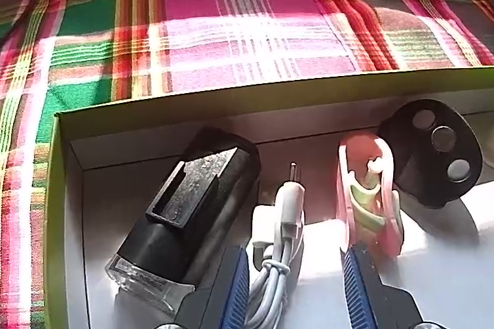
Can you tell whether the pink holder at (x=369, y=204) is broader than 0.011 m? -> yep
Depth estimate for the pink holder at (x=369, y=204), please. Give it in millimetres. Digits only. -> 145
